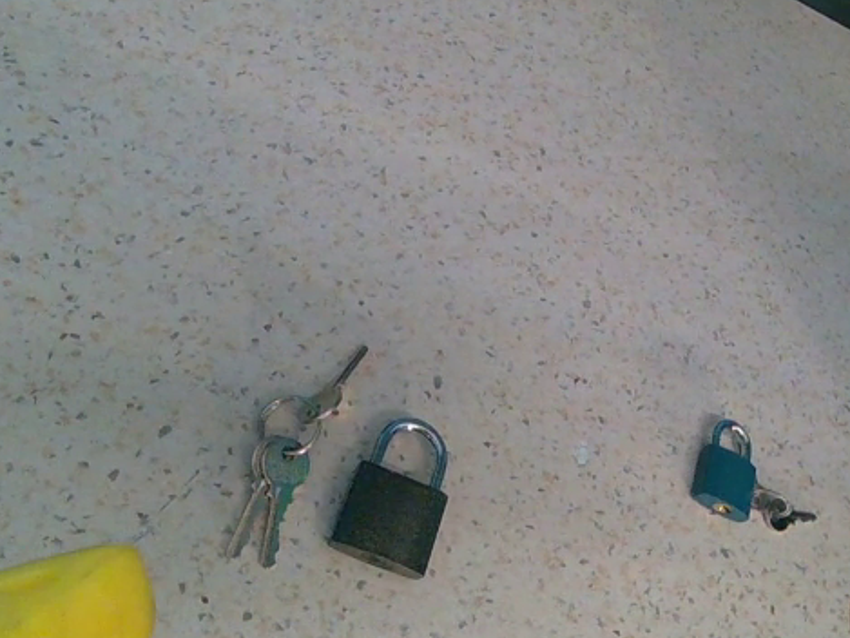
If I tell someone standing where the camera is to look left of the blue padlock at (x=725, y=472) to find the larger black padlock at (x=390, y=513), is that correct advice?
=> Yes.
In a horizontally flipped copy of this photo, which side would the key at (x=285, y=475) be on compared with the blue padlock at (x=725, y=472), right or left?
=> Right.
